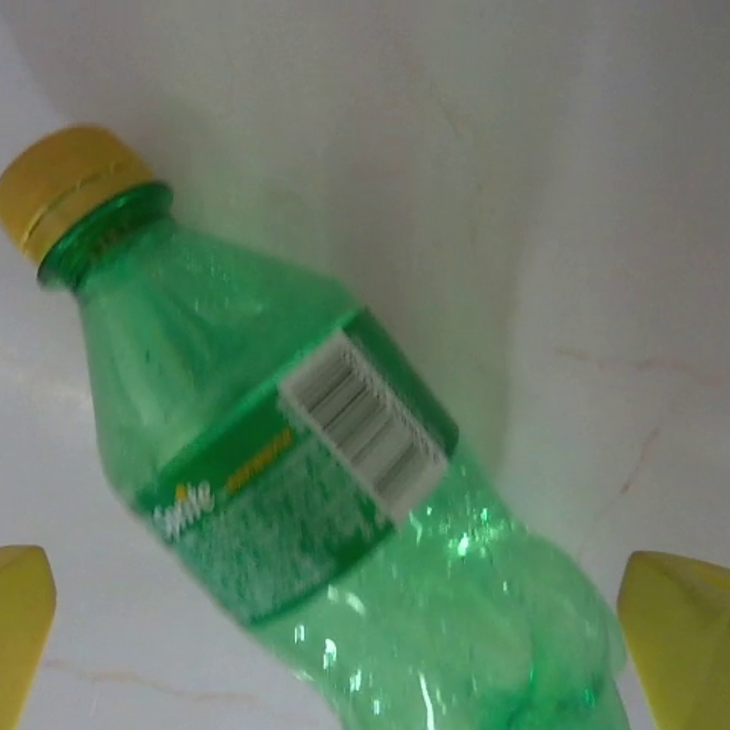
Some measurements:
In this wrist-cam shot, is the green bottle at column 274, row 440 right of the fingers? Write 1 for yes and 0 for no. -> 0
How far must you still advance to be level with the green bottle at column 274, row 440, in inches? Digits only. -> 0.4
